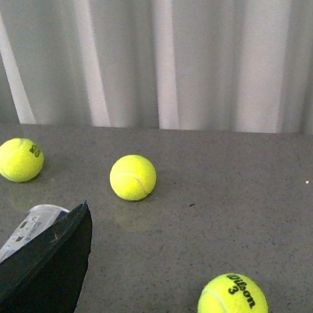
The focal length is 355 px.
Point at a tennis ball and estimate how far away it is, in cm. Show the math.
Position in the image: (233, 308)
Opposite edges: (197, 309), (268, 309)
Apparent size = 268 - 197 = 71 px
Actual size: about 6.8 cm
Distance from the camera = focal length * actual size / apparent size = 355 * 6.8 / 71 = 34.0 cm
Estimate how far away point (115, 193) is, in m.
0.541
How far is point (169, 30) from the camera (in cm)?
61.4
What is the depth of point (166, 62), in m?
0.649
